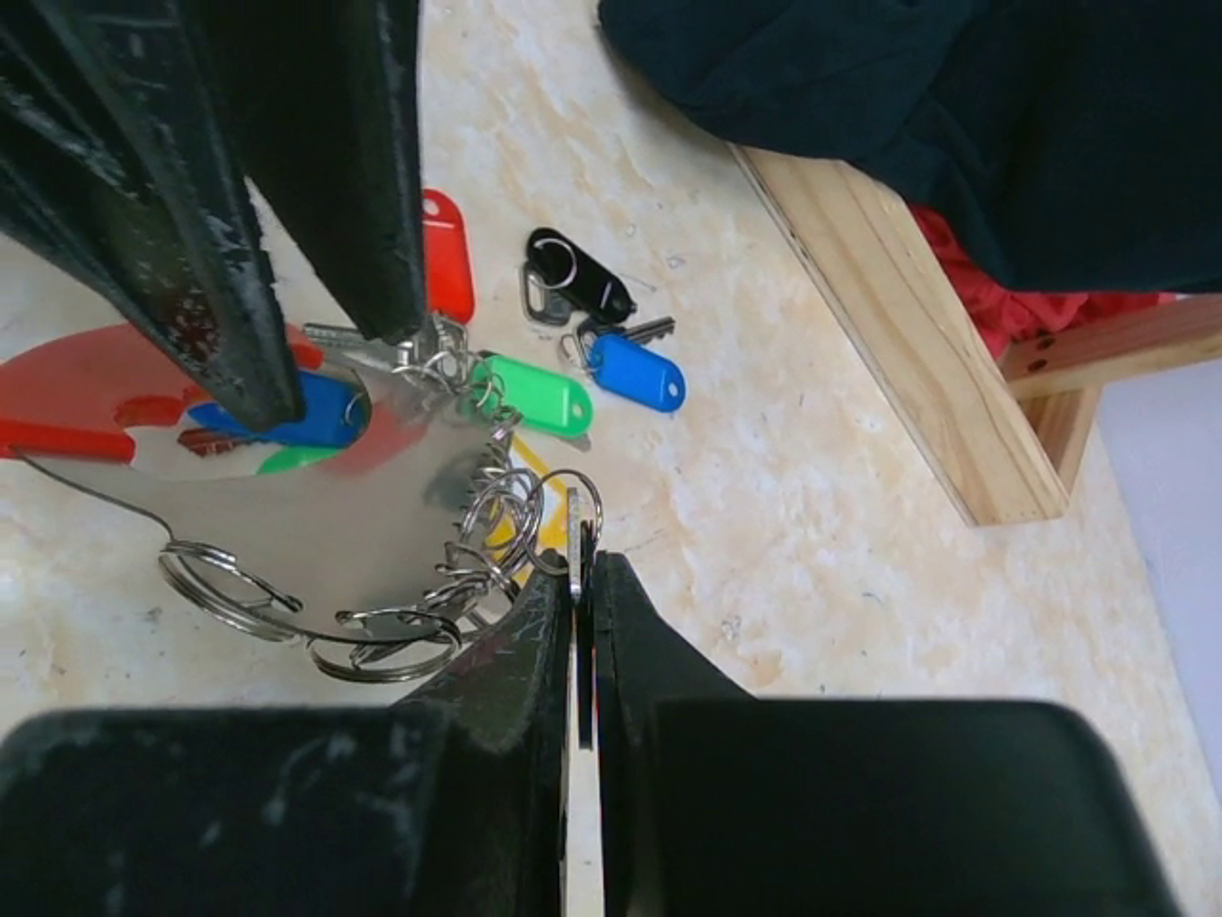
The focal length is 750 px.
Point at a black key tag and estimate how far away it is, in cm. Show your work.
Position in the image: (566, 272)
Edge pixels: (527, 242), (626, 317)
Size in the image = √((626 − 527)² + (317 − 242)²) = 124 px
Actual size ≈ 4.7 cm
Distance = focal length × actual size ÷ size in the image = 750 × 4.7 ÷ 124 = 28.4 cm
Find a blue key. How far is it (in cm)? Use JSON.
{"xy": [631, 371], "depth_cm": 28.6}
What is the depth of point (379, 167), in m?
0.102
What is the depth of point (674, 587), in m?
0.289
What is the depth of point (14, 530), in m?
0.171
